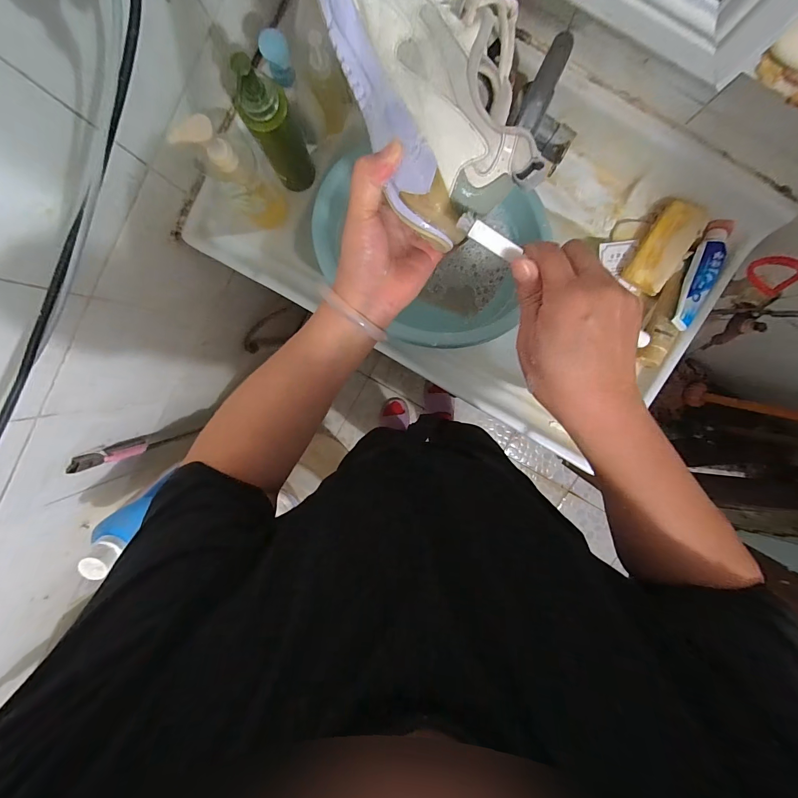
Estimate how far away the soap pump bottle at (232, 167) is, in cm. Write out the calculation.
Opposite edges: (180, 121), (285, 222)
Real span ≈ 19.5 cm
Span in the image = √((285 - 180)² + (222 - 121)²) = 146 px
Focal length ≈ 360 px
Depth = focal length · real span / span in the image = 360 · 19.5 / 146 = 48.1 cm
